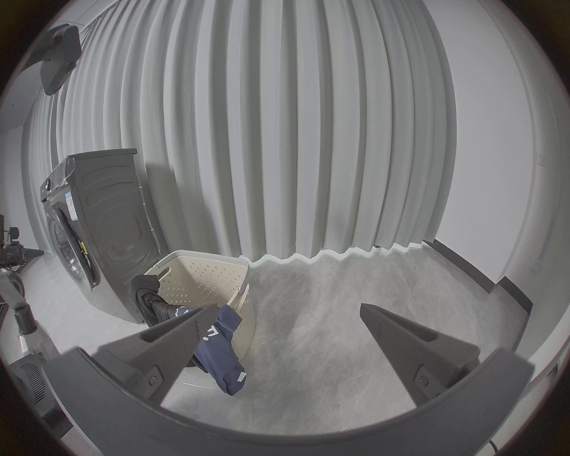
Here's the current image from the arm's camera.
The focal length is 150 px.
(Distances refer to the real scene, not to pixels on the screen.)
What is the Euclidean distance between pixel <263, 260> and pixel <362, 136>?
approximately 103.7 cm

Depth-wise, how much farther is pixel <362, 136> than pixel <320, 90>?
approximately 12.8 cm

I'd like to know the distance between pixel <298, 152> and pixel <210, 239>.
approximately 81.2 cm

